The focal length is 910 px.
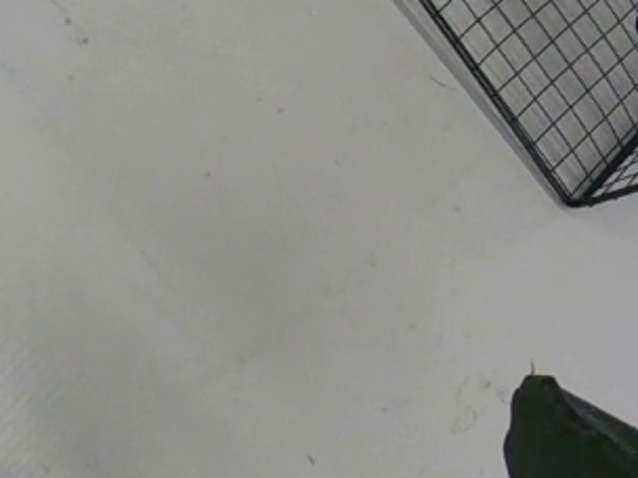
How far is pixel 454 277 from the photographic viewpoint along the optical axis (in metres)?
0.39

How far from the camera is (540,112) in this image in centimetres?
42.8

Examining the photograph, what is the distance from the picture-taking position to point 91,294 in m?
0.32

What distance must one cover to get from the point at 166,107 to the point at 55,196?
5.8cm

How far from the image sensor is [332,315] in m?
0.36

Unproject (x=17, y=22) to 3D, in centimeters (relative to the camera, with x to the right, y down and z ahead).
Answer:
(-11.4, -8.2, 33.8)

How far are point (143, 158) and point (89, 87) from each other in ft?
0.11

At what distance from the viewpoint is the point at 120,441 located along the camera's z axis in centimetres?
31.5

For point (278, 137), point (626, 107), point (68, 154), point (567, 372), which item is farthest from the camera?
point (626, 107)

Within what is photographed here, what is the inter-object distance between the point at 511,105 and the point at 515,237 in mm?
62

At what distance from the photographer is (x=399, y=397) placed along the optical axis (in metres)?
0.36

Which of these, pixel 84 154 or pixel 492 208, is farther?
pixel 492 208

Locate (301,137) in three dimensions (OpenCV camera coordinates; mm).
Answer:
(-8, -41, 376)

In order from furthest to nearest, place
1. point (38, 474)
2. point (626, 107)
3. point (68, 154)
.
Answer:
point (626, 107) > point (68, 154) > point (38, 474)

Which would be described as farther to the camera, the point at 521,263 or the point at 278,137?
the point at 521,263

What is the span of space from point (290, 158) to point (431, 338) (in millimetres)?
94

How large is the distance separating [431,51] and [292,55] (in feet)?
0.22

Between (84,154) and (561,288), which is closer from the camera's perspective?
(84,154)

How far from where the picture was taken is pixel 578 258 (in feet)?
1.38

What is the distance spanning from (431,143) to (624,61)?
0.12 m

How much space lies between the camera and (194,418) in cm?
32.9

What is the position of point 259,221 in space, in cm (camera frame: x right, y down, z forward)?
(-2.4, -0.7, 35.9)

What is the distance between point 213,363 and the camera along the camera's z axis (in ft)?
1.10
